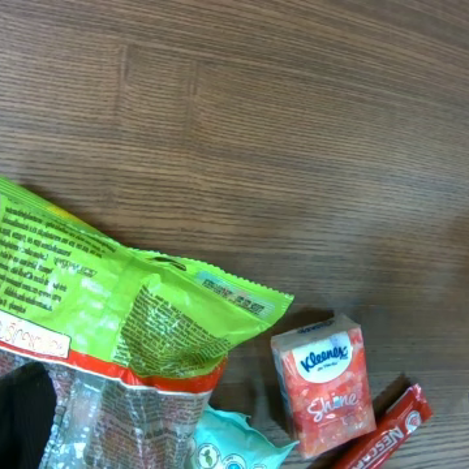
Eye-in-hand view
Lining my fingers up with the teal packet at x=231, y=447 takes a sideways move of 2 cm left.
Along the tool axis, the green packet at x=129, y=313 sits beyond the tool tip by 8 cm.
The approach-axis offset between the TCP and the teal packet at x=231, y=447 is 9 cm.
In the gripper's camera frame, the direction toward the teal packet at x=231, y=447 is down.
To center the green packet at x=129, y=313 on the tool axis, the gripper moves 6 cm left and 4 cm down.
